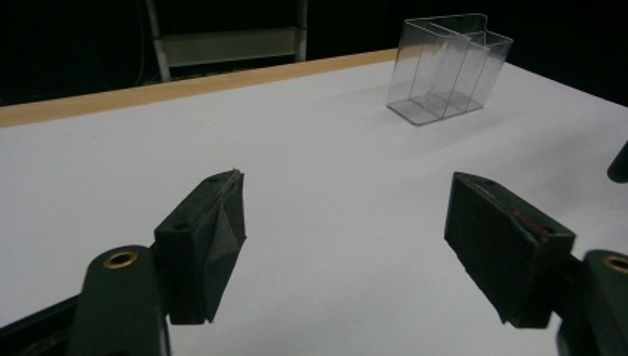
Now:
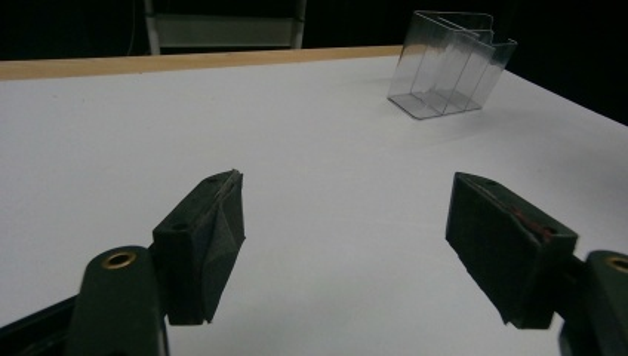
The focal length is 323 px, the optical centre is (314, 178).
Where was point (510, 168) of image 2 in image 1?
[513, 167]
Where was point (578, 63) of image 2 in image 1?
[584, 50]
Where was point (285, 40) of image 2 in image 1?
[289, 50]
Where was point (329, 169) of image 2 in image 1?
[330, 184]
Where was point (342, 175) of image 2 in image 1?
[343, 189]
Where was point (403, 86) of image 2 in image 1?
[401, 92]
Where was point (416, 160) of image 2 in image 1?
[417, 168]
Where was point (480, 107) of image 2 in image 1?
[482, 106]
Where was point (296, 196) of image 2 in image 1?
[298, 214]
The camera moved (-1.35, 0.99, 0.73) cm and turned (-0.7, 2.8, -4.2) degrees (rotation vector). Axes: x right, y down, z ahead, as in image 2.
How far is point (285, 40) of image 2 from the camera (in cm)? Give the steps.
Match in image 1: (289, 50)
Lens distortion: small
Corrected for the turn = (289, 50) rotated by (0.7, -2.8, 4.2) degrees = (283, 43)
Disparity in y = 43 - 40 = 3 px, too small to triangulate
Depth by eye ≈ 180.4 cm
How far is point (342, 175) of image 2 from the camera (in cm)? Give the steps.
Match in image 1: (343, 189)
Lens distortion: small
Corrected for the turn = (343, 189) rotated by (0.7, -2.8, 4.2) degrees = (326, 187)
Disparity in x = 326 - 342 = -16 px
Pixels from centre = 326 - 314 = 12 px
Depth = (focal length * move right - pixels from centre * move ahead) / disparity = (323 * (-1.35) - 12 * 0.73) / (-16) = (-436.05 - 8.76) / (-16) = -444.81 / (-16) = 27.8 cm
